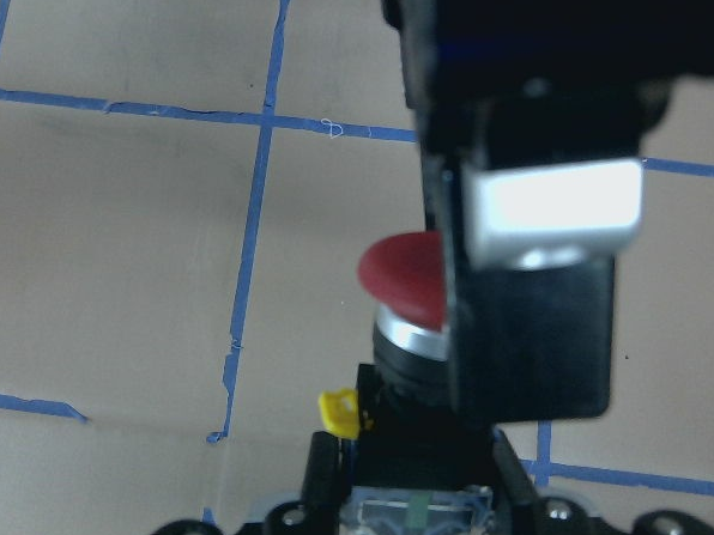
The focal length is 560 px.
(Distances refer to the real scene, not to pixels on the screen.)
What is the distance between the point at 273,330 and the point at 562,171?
0.359 metres

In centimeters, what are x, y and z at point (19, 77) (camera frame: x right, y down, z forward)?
(-28.1, -15.9, 46.4)

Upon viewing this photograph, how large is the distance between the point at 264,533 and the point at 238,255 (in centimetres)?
34.2

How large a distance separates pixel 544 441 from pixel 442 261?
1.225 ft

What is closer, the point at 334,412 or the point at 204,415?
the point at 334,412

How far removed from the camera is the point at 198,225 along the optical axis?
44.2 cm

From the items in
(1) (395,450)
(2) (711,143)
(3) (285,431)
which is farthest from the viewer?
(2) (711,143)

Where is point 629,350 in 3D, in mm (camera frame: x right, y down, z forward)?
(208, 63, 421)

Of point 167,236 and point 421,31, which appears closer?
point 421,31

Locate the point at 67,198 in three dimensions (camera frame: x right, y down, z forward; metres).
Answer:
(-0.231, -0.056, 0.447)

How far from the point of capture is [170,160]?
451mm

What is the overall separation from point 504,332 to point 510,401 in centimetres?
1.2

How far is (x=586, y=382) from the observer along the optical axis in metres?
0.082

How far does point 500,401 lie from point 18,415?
44.3cm

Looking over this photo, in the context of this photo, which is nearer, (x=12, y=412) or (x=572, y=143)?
(x=572, y=143)

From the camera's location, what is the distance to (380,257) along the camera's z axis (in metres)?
0.121

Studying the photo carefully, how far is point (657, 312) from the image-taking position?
42.6 cm

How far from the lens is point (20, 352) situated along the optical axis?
16.82 inches

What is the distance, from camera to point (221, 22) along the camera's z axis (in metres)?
0.470

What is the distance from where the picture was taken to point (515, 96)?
3.23 inches

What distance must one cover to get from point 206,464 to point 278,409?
65 millimetres

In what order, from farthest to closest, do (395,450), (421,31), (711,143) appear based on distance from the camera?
1. (711,143)
2. (395,450)
3. (421,31)

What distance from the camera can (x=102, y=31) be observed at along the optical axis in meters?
0.470
